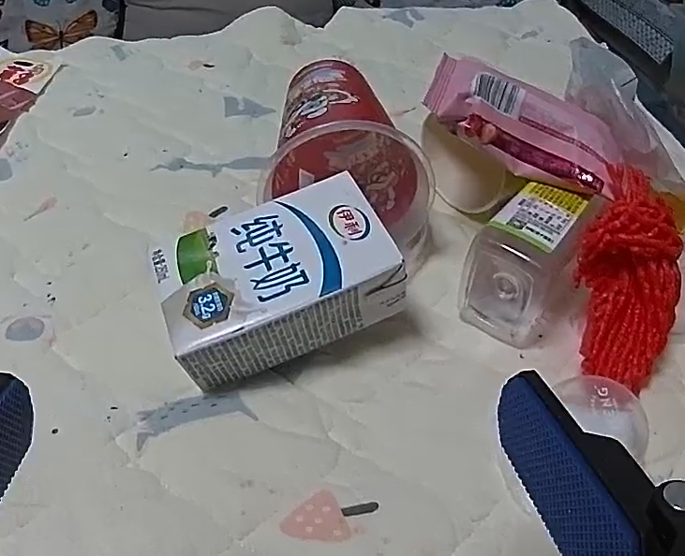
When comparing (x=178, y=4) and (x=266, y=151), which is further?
(x=178, y=4)

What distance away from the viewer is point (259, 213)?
27.0 centimetres

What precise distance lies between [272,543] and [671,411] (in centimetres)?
20.0

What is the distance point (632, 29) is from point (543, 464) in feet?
5.01

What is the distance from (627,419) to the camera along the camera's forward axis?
0.22 metres

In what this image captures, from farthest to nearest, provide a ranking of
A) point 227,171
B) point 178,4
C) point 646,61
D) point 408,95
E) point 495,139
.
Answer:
point 178,4 → point 646,61 → point 408,95 → point 227,171 → point 495,139

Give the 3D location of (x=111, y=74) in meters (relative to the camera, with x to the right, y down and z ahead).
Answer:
(-0.232, -0.206, 0.527)

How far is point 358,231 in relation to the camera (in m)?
0.26

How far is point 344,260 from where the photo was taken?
253 millimetres

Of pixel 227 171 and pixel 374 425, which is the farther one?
pixel 227 171

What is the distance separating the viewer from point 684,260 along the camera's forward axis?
32.0 centimetres

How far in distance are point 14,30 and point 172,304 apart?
1546 millimetres

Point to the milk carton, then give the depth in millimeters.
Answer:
(281,291), 246 millimeters

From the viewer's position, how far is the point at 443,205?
373 mm

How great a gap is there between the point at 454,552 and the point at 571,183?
0.19 metres

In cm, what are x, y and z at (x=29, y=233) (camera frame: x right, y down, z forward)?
(-21.0, -2.7, 34.9)

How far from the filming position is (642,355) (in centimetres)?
25.2

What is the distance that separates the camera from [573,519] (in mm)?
84
